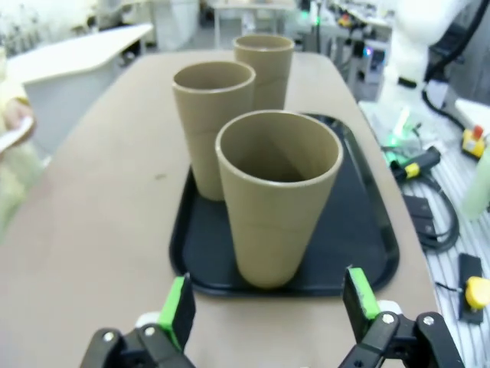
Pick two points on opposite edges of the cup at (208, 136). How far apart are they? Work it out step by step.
Real span ~ 16.7 cm
Endpoints: (202, 195), (216, 61)
Span in the image = sqrt((216 - 202)**2 + (195 - 61)**2) = 135 px
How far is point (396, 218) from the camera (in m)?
0.338
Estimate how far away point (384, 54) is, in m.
2.497
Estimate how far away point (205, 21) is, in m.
3.570
